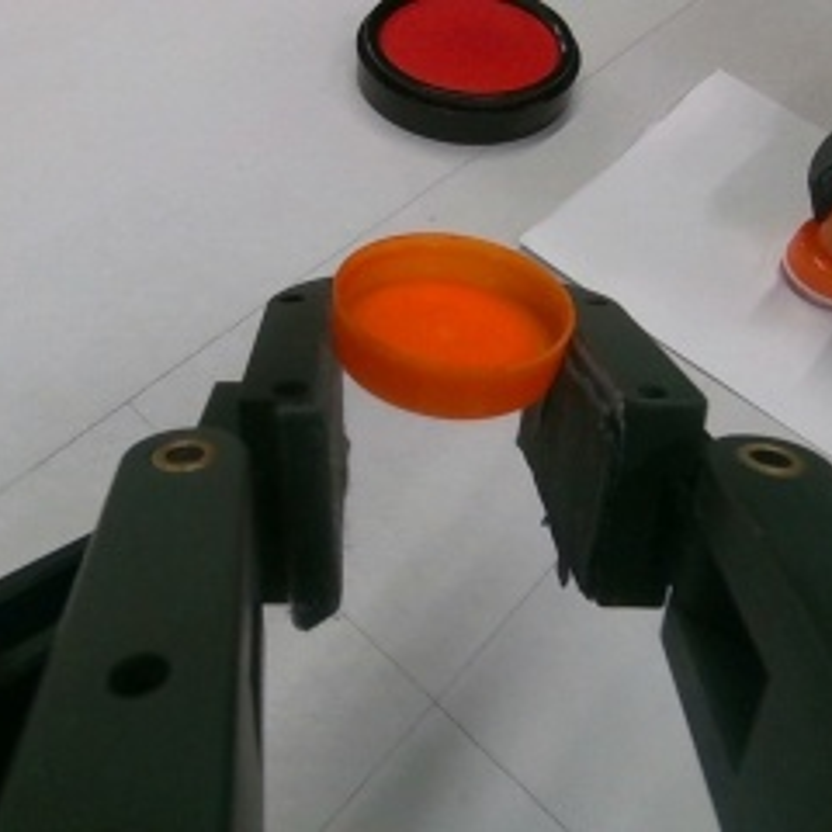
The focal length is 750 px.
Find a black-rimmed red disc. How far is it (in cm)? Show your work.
Location: (469, 60)
Endpoints: (362, 71), (577, 71)
Size in pixels = 577 - 362 = 215 px
Real size ~ 6.4 cm
Distance = focal length * real size / size in pixels = 750 * 6.4 / 215 = 22.3 cm
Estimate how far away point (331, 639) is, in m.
0.139
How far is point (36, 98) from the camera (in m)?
0.224
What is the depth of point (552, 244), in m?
0.199
